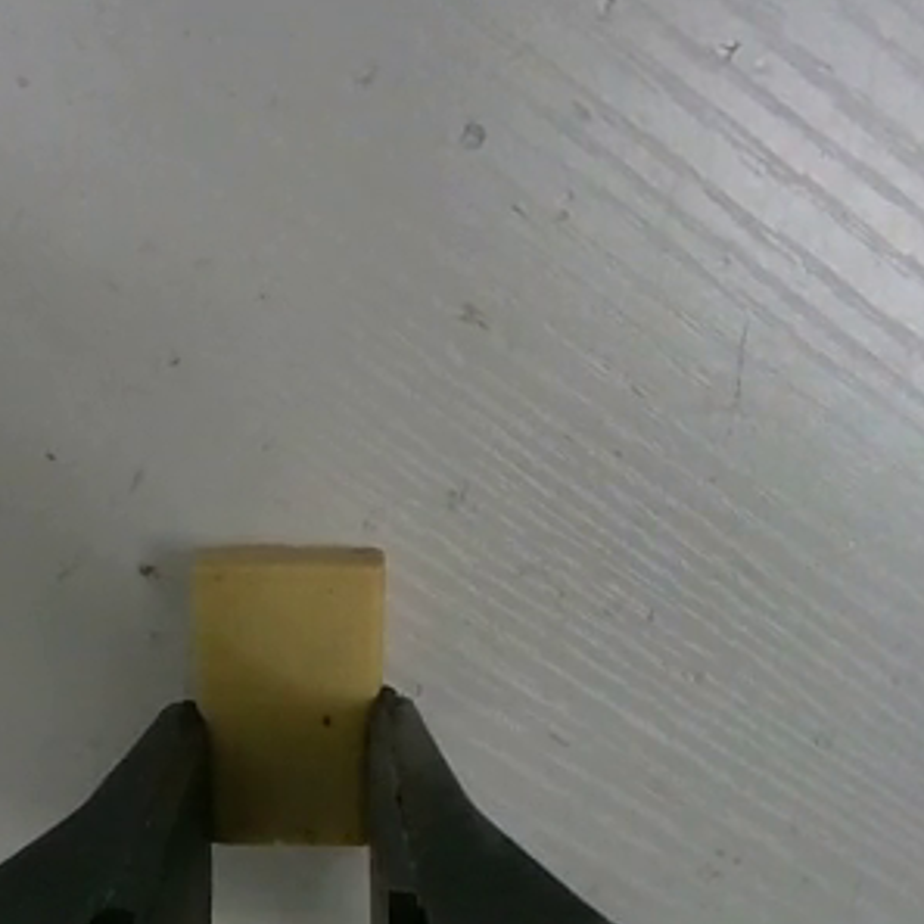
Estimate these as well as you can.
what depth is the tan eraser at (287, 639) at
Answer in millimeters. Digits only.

140

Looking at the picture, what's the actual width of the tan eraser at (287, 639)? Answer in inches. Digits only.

0.8

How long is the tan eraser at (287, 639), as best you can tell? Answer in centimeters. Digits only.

3.5

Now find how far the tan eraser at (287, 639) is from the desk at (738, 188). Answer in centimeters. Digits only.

7.2

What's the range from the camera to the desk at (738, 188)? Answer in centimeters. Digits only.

13.8

